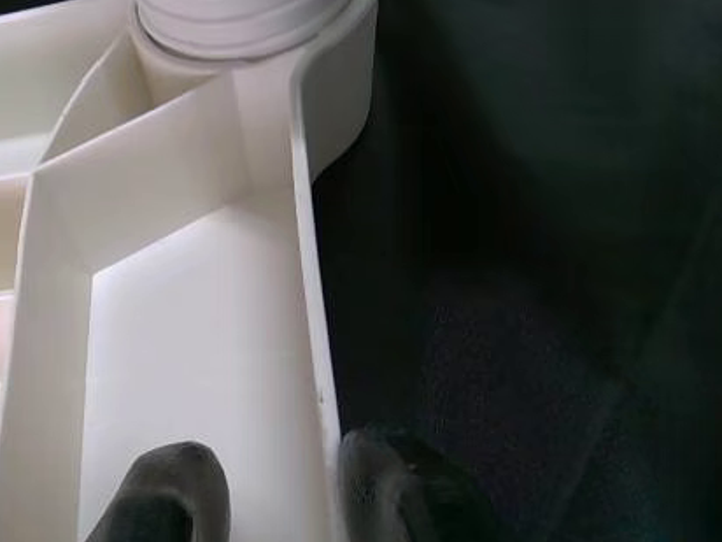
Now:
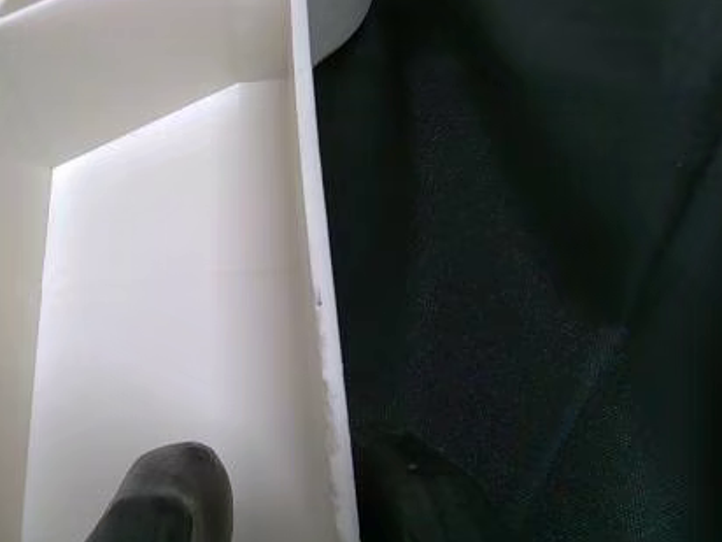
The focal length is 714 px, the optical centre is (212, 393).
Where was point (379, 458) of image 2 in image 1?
on the gripper
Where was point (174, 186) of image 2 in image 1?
[200, 277]
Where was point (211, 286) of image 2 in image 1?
[237, 369]
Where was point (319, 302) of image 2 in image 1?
[327, 398]
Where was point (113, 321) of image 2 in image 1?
[149, 404]
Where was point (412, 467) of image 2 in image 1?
on the gripper
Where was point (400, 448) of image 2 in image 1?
on the gripper
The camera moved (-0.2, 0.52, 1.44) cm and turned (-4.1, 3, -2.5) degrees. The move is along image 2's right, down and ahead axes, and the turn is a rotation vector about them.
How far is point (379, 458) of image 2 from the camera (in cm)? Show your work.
Same point in image 1: it moves with the camera, so can't triangulate
Depth by eye ≈ 8.0 cm
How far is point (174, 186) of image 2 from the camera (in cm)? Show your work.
Same point in image 1: (200, 277)
Lens distortion: small
Without the rotation = (200, 277) rotated by (4.1, -3, 2.5) degrees = (168, 222)
Parallax in y = 222 − 186 = 36 px
Pixels from centre = 222 − 393 = -171 px
Depth = (focal length × move down − pixels from centre × move ahead) / parallax = (714 × 0.52 − (-171) × 1.44) / 36 = (371.28 − (-246.24)) / 36 = 617.52 / 36 = 17.2 cm
